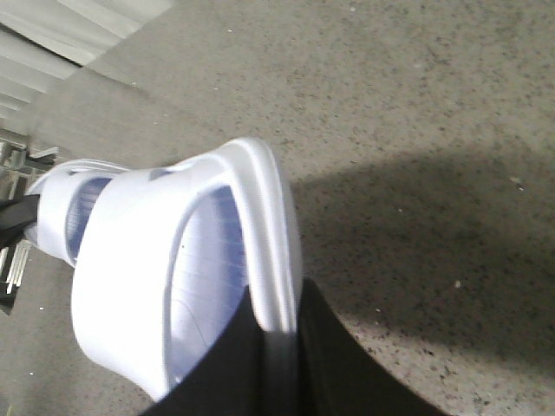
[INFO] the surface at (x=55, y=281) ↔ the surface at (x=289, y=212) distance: 69.0cm
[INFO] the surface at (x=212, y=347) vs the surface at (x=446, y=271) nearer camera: the surface at (x=212, y=347)
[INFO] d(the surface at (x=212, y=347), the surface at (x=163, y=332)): 4.5cm
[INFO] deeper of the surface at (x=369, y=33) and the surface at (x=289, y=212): the surface at (x=369, y=33)
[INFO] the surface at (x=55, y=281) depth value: 68.0cm
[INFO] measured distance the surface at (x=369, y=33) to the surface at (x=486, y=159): 14.8cm
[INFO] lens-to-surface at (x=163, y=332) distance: 12.3cm
